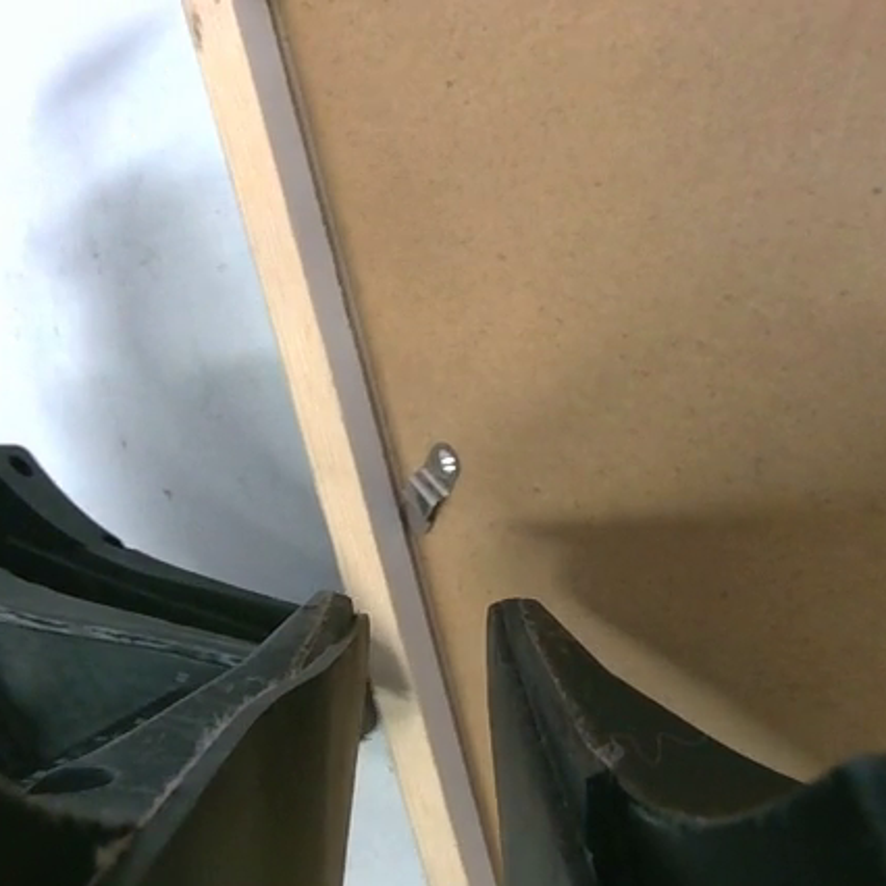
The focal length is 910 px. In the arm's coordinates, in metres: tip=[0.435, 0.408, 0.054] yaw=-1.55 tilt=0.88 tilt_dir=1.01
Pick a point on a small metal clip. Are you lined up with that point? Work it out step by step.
Small metal clip: at (431, 483)
Where the gripper would land if it went straight down: (522, 555)
Gap right in the image: about -0.022 m
Gap up in the image: about 0.008 m
Image right, in the arm's axes = (cos(yaw), sin(yaw)) = (cos(-1.55), sin(-1.55)) = (0.021, -1.000)
Image up, in the arm's axes = (-sin(yaw), cos(yaw)) = (1.000, 0.021)
Move = gap right * image right + gap up * image up = -0.022 * (0.021, -1.000) + 0.008 * (1.000, 0.021) = (0.008, 0.022) m
Goal = tip + move = (0.435, 0.408) + (0.008, 0.022) = (0.443, 0.430) m
Distance to move = sqrt(0.008^2 + 0.022^2) = 0.023 m
Lined up (within 0.02 m)? 0.023 >= 0.02, so no
